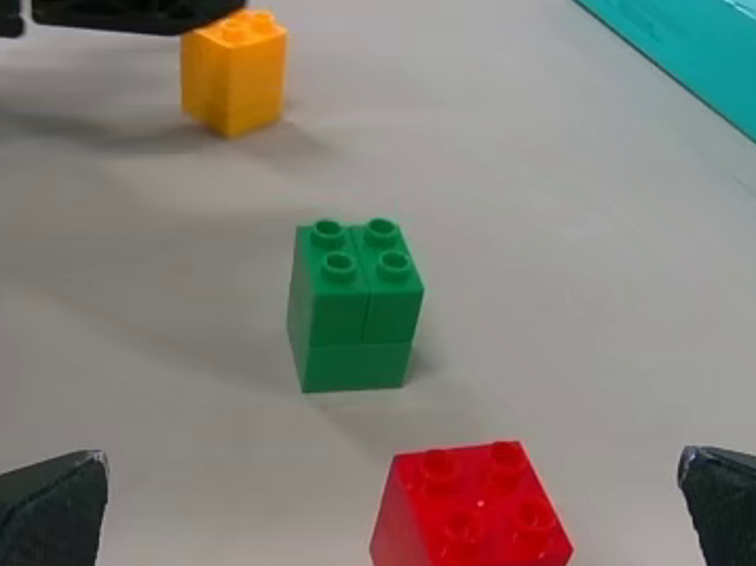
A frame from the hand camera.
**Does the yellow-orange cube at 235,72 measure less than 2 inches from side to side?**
Yes

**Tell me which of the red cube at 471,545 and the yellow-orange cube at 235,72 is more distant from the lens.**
That would be the yellow-orange cube.

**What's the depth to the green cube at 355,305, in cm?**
Maybe 21.6 centimeters.

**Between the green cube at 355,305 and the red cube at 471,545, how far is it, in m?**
I get 0.079 meters.

